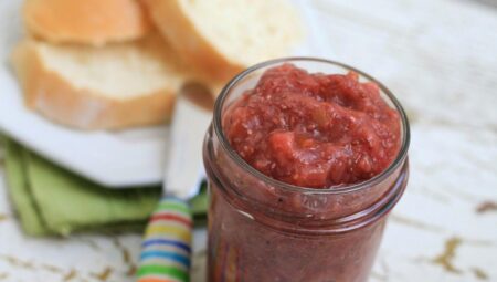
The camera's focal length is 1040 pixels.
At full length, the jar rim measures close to 3 inches.
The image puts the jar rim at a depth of 14 inches.
